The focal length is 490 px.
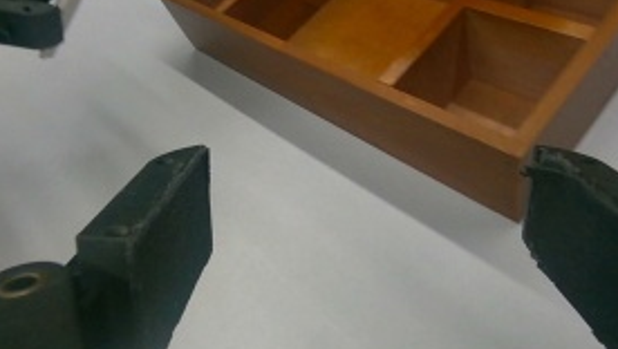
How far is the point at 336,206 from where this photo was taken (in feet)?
0.791

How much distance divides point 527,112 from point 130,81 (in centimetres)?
27.6

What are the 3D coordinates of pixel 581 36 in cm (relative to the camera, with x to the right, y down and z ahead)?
(10.6, -5.4, 18.3)

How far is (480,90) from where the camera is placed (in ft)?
0.806

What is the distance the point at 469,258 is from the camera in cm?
20.5

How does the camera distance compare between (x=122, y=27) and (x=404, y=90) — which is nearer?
(x=404, y=90)

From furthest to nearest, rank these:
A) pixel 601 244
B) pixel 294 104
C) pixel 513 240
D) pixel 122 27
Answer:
1. pixel 122 27
2. pixel 294 104
3. pixel 513 240
4. pixel 601 244

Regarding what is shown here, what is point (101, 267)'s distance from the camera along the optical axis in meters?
0.067

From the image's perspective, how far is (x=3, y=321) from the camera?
58 mm

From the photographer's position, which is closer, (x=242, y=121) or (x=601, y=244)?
(x=601, y=244)

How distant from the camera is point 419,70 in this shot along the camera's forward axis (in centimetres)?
21.3

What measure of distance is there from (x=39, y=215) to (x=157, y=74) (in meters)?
0.124

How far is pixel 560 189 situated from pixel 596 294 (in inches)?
0.73

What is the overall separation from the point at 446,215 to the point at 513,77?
7.4 cm

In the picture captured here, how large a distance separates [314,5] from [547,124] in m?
0.201

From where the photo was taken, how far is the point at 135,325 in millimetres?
69

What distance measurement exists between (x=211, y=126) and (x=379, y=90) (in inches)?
5.35

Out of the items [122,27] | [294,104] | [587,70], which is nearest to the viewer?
[587,70]

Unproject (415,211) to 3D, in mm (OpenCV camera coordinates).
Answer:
(49, 17, 225)

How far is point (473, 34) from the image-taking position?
22.5 centimetres

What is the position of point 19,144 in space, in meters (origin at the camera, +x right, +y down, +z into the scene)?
(-0.216, -0.023, 0.368)

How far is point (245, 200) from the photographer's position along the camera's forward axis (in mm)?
264

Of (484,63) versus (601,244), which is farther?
(484,63)
